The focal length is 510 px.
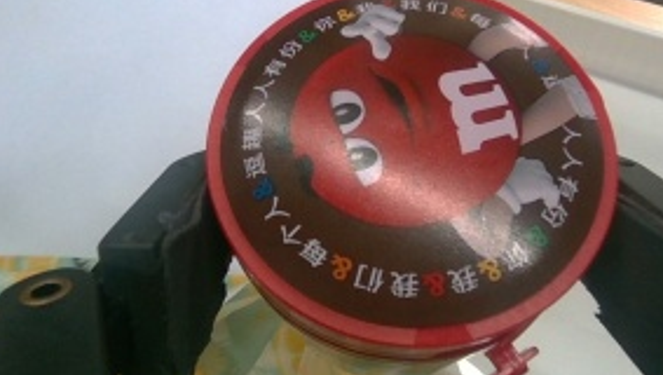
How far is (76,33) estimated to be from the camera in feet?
1.237

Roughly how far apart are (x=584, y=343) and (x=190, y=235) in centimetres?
20.3

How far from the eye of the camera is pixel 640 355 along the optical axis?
0.075 meters

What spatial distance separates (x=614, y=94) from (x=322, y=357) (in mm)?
216

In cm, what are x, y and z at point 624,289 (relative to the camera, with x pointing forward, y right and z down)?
(7.6, 4.5, 1.5)

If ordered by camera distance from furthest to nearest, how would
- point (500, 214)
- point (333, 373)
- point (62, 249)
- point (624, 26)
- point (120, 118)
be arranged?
1. point (120, 118)
2. point (62, 249)
3. point (624, 26)
4. point (333, 373)
5. point (500, 214)

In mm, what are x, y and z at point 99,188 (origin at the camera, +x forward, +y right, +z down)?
(304, -135, 0)

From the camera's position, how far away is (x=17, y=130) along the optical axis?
338 millimetres

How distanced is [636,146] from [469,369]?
15.3 centimetres

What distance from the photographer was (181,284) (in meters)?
0.071

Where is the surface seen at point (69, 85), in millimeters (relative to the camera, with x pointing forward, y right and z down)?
(351, -179, -70)

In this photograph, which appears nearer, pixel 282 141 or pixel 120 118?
pixel 282 141

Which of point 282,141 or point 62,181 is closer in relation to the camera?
point 282,141

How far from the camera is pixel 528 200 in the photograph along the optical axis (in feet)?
0.198

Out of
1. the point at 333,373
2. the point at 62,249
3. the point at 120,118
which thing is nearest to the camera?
the point at 333,373

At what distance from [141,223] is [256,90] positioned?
0.024 metres

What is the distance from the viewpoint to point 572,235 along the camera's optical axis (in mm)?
60

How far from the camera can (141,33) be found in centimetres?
36.5

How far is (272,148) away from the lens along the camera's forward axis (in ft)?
0.215

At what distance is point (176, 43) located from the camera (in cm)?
35.4

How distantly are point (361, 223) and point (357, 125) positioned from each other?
0.042ft

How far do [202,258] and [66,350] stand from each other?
0.023m

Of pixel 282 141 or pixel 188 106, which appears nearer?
pixel 282 141
